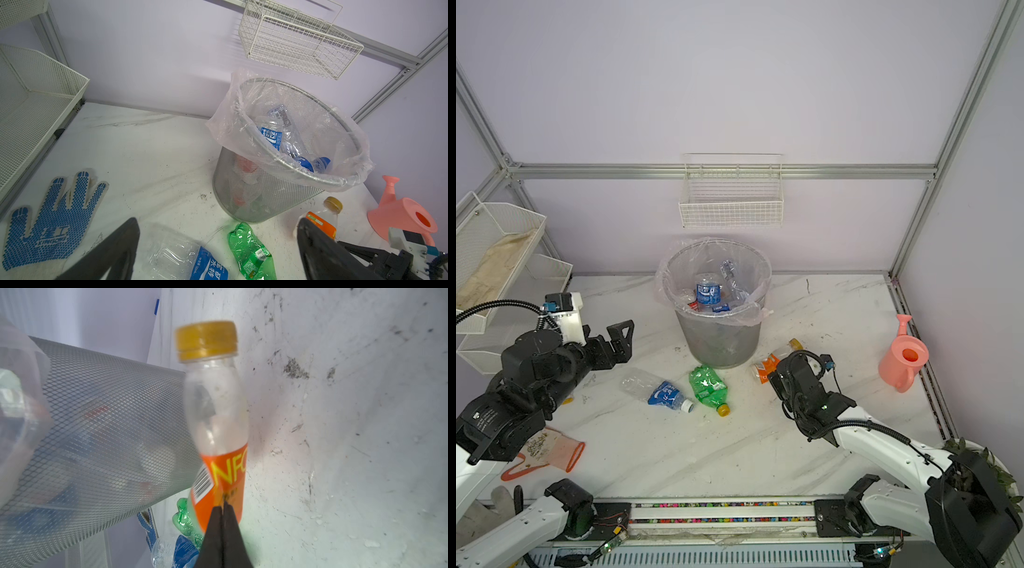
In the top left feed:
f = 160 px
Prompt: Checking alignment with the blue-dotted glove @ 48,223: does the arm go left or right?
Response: left

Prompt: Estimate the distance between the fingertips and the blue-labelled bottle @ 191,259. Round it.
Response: ~0.32 m

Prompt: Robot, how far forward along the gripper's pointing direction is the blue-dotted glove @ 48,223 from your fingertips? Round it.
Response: ~0.16 m

